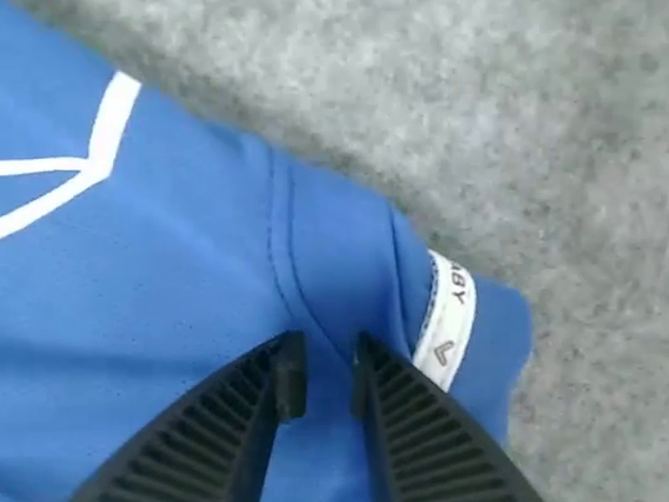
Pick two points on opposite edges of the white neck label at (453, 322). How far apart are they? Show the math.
True size ≈ 1.1 cm
Edges: (424, 318), (472, 326)
Size in the image = sqrt((472 - 424)^2 + (326 - 318)^2) = 49 px
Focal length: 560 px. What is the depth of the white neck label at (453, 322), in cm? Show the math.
Depth = focal length * true size / size in the image = 560 * 1.1 / 49 = 12.6 cm
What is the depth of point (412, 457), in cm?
9.2
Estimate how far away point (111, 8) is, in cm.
11.4
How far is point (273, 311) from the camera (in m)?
0.12
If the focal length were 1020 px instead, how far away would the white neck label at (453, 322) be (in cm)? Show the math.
Depth = focal length * true size / size in the image = 1020 * 1.1 / 49 = 22.9 cm
